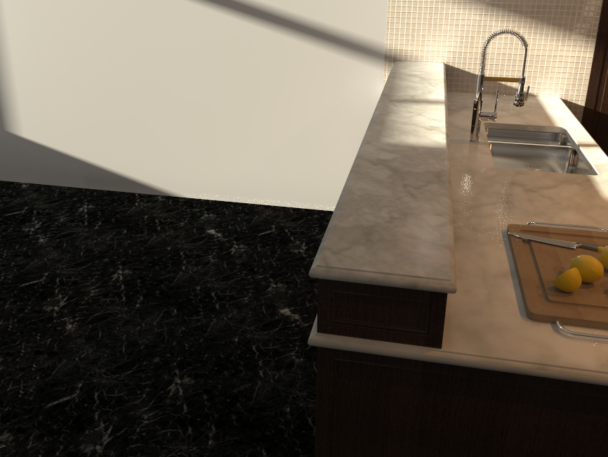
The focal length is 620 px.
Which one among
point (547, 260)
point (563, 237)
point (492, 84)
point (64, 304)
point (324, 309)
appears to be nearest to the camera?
point (324, 309)

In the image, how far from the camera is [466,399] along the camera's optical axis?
1.52 metres

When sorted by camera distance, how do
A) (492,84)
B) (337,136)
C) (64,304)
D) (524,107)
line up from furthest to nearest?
(337,136), (492,84), (524,107), (64,304)

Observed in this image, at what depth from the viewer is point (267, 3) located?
396cm

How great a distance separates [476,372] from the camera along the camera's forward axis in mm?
1475

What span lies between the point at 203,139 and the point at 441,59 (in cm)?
175

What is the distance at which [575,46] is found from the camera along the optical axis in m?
3.70

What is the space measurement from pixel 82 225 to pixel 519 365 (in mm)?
3436

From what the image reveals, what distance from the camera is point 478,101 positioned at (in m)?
2.87

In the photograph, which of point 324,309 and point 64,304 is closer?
point 324,309

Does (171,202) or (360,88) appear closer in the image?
(360,88)

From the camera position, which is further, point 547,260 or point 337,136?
point 337,136

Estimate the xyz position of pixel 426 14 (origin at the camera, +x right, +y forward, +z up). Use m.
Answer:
(0.77, 3.79, 1.33)

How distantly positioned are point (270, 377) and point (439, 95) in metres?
1.56

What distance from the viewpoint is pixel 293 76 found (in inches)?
163

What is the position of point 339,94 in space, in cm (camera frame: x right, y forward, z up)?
(24, 412, 90)

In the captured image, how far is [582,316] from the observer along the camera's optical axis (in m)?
1.55

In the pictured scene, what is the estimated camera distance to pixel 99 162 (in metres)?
4.70

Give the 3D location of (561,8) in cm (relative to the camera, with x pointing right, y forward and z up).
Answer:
(154, 363, 131)

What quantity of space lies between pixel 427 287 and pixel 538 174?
1412mm

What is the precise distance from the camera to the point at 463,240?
77.7 inches

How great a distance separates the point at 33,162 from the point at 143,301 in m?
2.16

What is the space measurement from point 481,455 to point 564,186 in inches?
49.2
